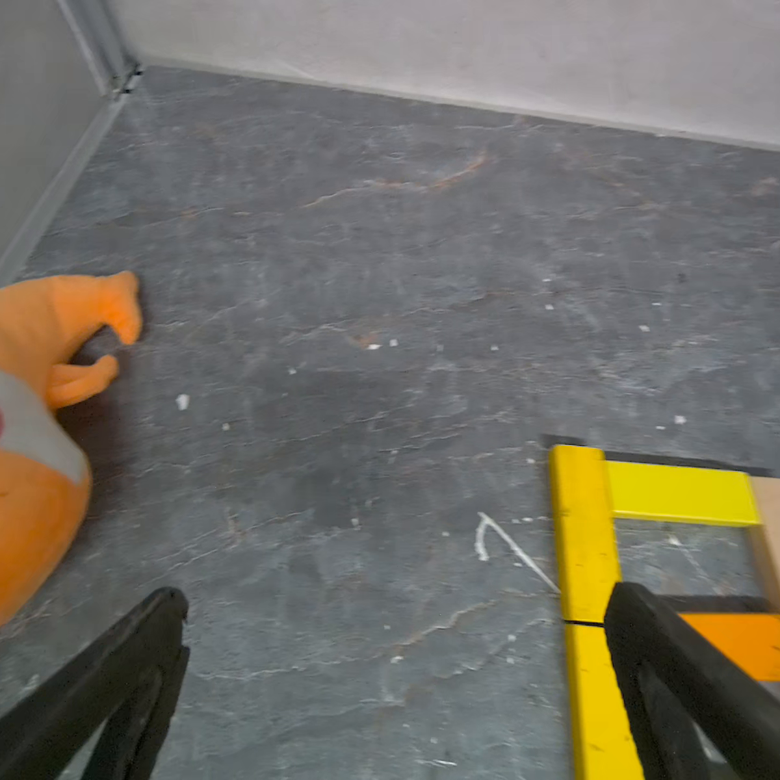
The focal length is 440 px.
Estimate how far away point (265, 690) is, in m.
0.218
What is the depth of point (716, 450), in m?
0.287
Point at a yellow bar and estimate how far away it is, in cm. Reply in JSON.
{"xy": [605, 754], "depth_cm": 19.9}
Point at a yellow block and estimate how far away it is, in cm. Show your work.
Position in the image: (679, 494)
Endpoints: (610, 488), (753, 499)
Size in the image = √((753 - 610)² + (499 - 488)²) = 143 px
Real size ≈ 8.6 cm
Distance = focal length × real size / size in the image = 440 × 8.6 / 143 = 26.5 cm
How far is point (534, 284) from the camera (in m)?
0.340
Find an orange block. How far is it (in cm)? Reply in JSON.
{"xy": [753, 637], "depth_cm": 22.6}
